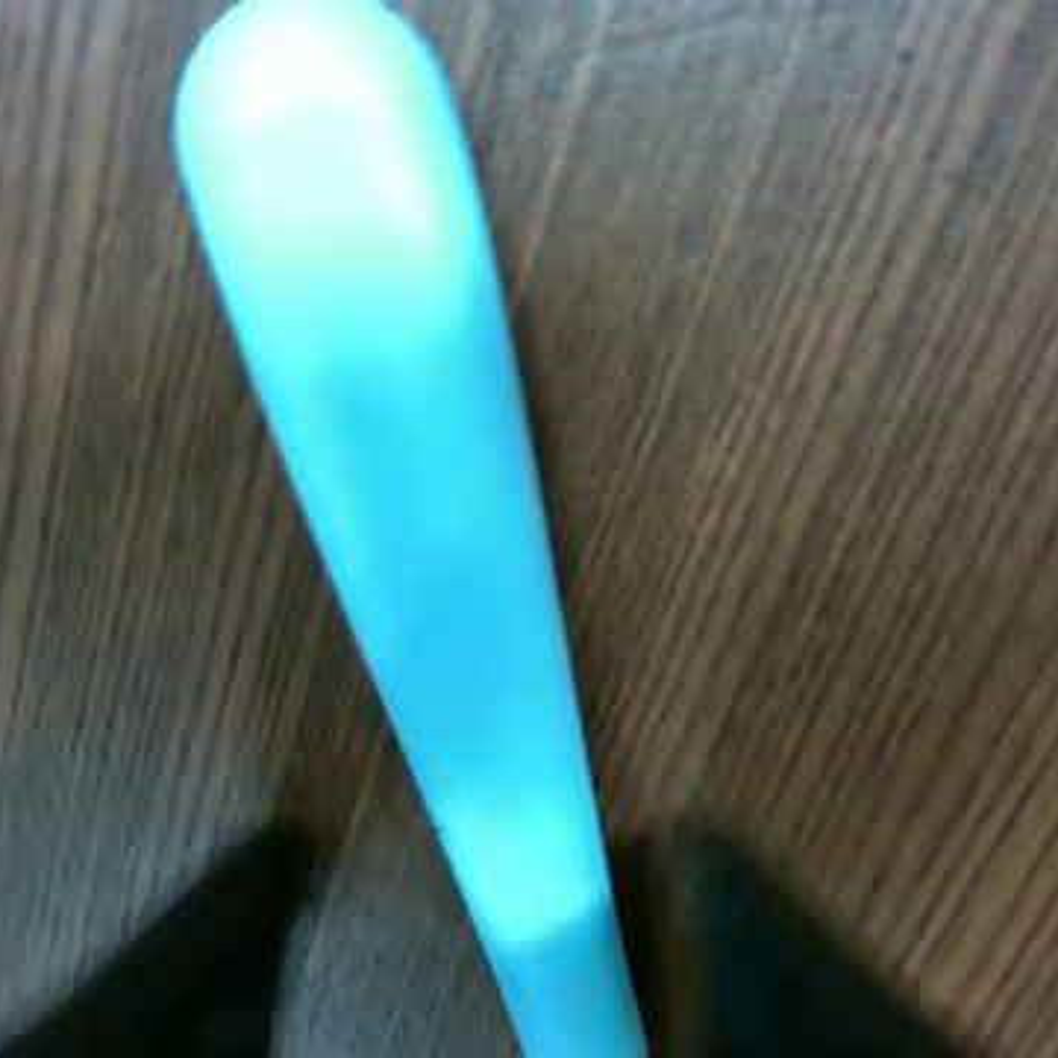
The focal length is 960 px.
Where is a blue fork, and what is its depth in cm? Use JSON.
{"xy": [412, 530], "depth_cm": 7.5}
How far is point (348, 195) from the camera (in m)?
0.07
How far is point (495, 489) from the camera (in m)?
0.08
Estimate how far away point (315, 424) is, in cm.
7.4
